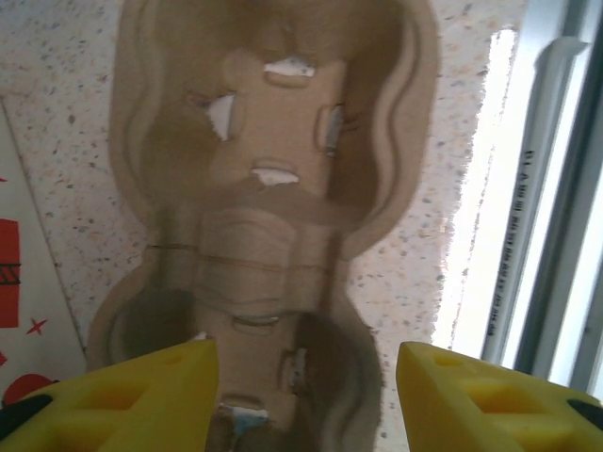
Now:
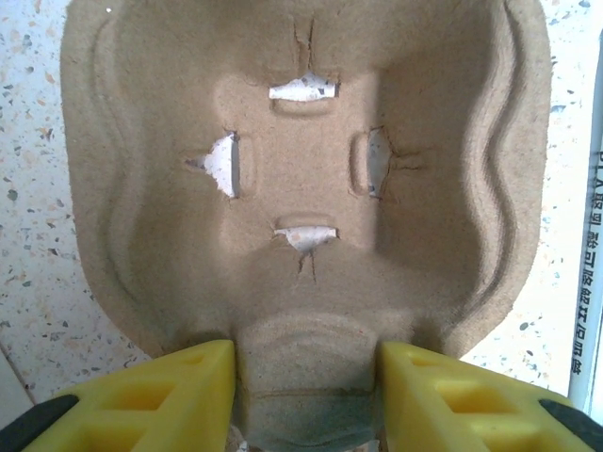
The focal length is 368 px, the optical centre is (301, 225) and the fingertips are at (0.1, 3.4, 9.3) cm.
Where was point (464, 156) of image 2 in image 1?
[374, 115]
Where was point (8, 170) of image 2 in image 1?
[71, 101]
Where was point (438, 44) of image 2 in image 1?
[378, 42]
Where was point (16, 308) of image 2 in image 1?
[59, 203]
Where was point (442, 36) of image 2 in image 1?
[380, 35]
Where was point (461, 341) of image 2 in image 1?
[353, 244]
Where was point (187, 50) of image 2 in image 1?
[207, 24]
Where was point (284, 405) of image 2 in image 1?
[223, 269]
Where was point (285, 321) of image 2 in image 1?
[234, 211]
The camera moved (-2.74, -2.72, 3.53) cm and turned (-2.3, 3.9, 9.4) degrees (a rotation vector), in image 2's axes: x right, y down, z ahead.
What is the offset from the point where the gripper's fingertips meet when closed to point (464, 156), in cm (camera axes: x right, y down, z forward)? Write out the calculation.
Match in image 1: (374, 115)
Lens distortion: small
Corrected for the turn = (374, 115) rotated by (2.3, -3.9, -9.4) degrees = (329, 91)
Disparity in x = 329 - 464 = -135 px
Pixels from centre = 329 - 301 = 28 px
Depth = (focal length * move right - pixels from centre * move ahead) / disparity = (368 * (-2.74) - 28 * 3.53) / (-135) = (-1008.32 - 98.84) / (-135) = -1107.16 / (-135) = 8.2 cm
Right of the camera = (x - centre x) * depth / focal length = (464 - 301) * 8.2 / 368 = 3.6 cm
Down from the camera = (y - centre y) * depth / focal length = (156 - 225) * 8.2 / 368 = -1.5 cm
Offset = (right, down, depth) - fingertips = (3.6, -1.5, 8.2) - (0.1, 3.4, 9.3) = (3.5, -4.9, -1.1) cm
Is that point where the fingertips would close? no
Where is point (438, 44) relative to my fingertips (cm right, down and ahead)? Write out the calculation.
Match in image 1: (378, 42)
Lens distortion: small
Corrected for the turn = (378, 42) rotated by (2.3, -3.9, -9.4) degrees = (321, 17)
Disparity in x = 321 - 438 = -117 px
Pixels from centre = 321 - 301 = 20 px
Depth = (focal length * move right - pixels from centre * move ahead) / disparity = (368 * (-2.74) - 20 * 3.53) / (-117) = (-1008.32 - 70.6) / (-117) = -1078.92 / (-117) = 9.2 cm
Right of the camera = (x - centre x) * depth / focal length = (438 - 301) * 9.2 / 368 = 3.4 cm
Down from the camera = (y - centre y) * depth / focal length = (44 - 225) * 9.2 / 368 = -4.5 cm
Offset = (right, down, depth) - fingertips = (3.4, -4.5, 9.2) - (0.1, 3.4, 9.3) = (3.3, -7.9, -0.1) cm
Is that point where the fingertips would close? no
